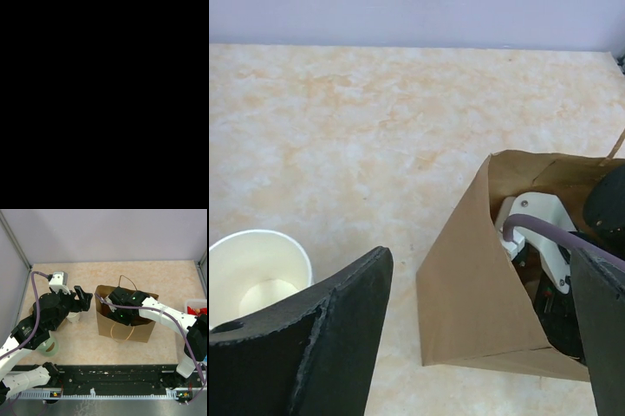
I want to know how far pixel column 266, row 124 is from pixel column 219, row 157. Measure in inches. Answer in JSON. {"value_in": 3.1}
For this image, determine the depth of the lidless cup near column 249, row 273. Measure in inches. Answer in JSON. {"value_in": 15.7}
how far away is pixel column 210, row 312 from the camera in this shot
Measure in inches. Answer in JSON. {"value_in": 13.1}
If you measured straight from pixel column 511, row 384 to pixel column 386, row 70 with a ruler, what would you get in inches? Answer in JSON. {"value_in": 21.4}
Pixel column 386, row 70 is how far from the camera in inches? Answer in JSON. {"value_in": 26.6}
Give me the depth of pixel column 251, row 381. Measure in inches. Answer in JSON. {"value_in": 2.6}
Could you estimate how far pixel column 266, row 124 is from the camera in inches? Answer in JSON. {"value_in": 23.0}
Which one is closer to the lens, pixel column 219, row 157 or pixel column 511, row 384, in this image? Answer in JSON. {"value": "pixel column 511, row 384"}
